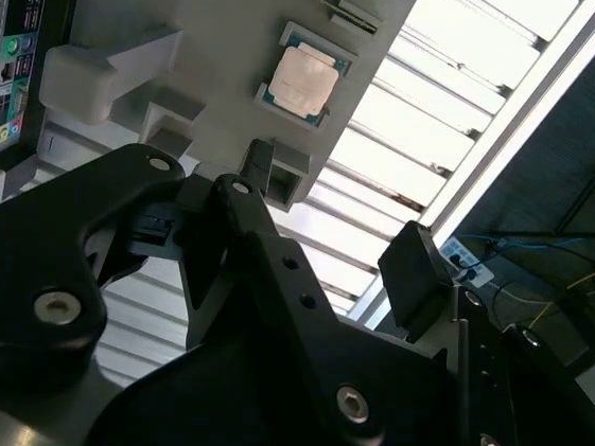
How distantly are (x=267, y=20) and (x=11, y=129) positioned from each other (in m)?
0.215

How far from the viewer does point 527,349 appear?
0.105 m

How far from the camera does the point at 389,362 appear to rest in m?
0.083

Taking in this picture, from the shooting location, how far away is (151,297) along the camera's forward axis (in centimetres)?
44.8

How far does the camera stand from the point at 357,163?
361 millimetres

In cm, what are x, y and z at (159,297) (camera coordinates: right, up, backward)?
(-14.6, -7.8, -44.7)

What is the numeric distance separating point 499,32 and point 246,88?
195 mm

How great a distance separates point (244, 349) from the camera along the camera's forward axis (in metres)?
0.075

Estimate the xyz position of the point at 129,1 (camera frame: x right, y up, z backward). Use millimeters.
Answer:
(-120, 159, -300)

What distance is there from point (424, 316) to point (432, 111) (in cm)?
25.6

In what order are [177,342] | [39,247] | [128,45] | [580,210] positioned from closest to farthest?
[39,247]
[128,45]
[177,342]
[580,210]

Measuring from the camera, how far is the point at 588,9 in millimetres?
291

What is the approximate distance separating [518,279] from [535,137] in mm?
496

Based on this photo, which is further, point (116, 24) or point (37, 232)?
point (116, 24)

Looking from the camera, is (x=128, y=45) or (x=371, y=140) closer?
(x=128, y=45)

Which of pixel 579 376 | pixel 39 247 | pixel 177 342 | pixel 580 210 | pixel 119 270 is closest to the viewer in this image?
pixel 39 247

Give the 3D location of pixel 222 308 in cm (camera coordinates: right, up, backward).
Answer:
(-1.7, -1.9, -9.5)

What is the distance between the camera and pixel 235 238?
94 millimetres

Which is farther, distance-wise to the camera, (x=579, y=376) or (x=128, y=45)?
(x=579, y=376)

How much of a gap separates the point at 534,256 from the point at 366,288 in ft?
3.758

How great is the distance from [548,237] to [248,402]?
142.5cm

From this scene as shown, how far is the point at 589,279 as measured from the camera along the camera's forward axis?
4.542 ft

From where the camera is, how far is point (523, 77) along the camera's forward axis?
320 mm
